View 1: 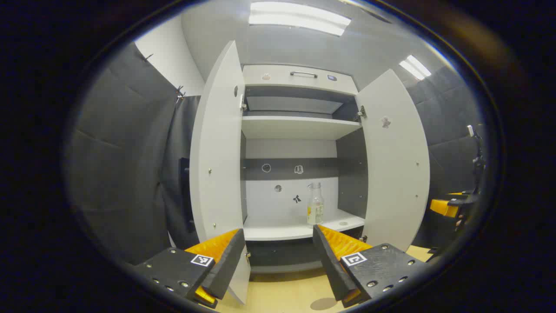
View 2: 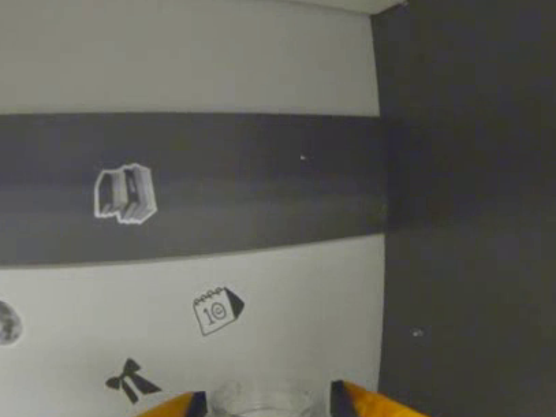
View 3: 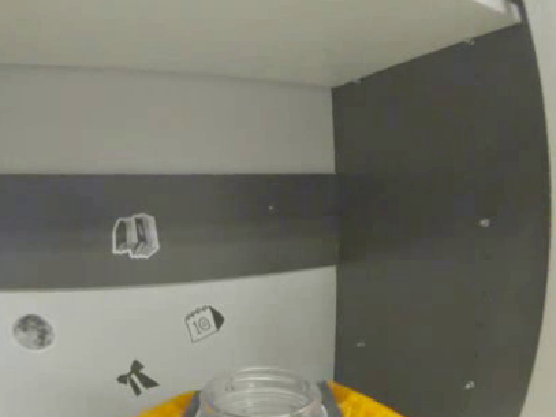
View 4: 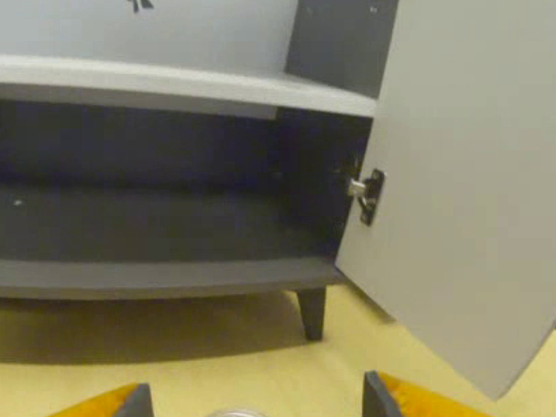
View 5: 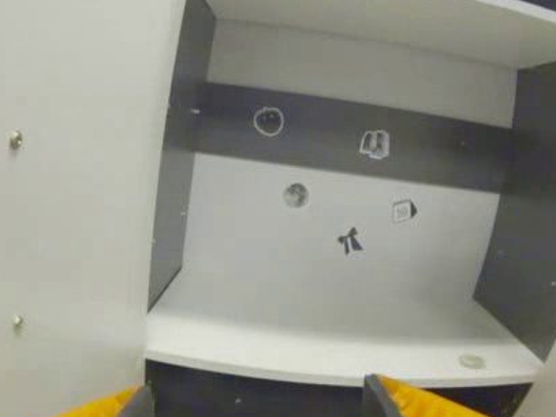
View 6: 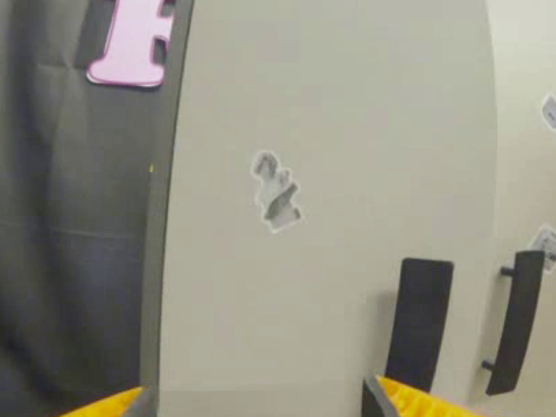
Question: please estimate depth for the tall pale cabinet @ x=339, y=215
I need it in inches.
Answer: Approximately 12.0 inches.

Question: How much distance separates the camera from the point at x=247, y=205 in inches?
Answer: Approximately 13.3 inches.

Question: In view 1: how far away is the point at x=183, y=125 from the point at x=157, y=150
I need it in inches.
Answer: Approximately 5.0 inches.

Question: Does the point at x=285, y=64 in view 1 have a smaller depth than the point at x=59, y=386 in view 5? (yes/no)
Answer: Yes.

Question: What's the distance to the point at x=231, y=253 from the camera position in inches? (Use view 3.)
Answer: Approximately 17.2 inches.

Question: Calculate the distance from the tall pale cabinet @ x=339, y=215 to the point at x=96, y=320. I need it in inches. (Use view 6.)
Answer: Approximately 27.3 inches.

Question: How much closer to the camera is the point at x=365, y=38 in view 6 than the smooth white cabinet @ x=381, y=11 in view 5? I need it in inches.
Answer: 7.3 inches.

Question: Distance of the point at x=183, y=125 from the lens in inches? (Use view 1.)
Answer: Approximately 11.8 inches.

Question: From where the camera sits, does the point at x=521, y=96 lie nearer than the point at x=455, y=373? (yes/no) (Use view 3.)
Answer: Yes.

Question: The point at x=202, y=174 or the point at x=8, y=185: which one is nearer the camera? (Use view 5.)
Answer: The point at x=8, y=185.

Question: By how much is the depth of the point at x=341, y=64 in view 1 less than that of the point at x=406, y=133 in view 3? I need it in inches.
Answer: 8.9 inches.

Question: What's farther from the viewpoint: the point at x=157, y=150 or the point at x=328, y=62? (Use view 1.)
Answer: The point at x=157, y=150.

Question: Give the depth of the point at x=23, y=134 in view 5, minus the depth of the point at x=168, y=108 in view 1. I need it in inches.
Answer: -1.8 inches.

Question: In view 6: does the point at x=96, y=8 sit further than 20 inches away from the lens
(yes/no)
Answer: Yes.

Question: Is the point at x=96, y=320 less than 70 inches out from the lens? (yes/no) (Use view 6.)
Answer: Yes.

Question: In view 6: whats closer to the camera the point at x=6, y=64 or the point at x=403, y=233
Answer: The point at x=403, y=233.

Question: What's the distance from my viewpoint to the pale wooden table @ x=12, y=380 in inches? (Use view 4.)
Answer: Approximately 13.9 inches.

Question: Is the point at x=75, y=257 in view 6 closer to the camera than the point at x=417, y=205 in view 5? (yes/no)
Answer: No.

